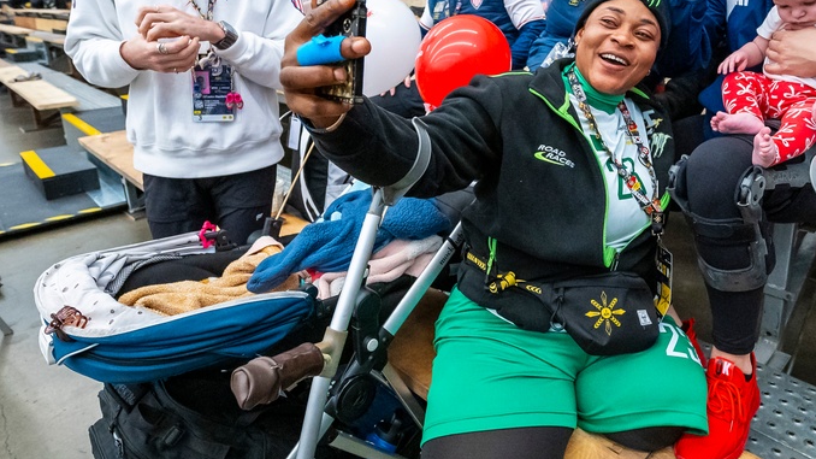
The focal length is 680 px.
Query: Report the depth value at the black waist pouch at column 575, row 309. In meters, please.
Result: Close to 0.983 meters.
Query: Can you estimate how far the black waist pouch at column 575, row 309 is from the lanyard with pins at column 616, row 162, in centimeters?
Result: It comes to 22.8 centimeters.
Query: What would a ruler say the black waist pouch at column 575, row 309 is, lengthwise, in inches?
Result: It comes to about 11.7 inches.
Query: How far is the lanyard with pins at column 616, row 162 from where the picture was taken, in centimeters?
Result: 103.4 centimeters.
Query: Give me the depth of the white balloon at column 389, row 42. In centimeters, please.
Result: 149.3 centimeters, roughly.
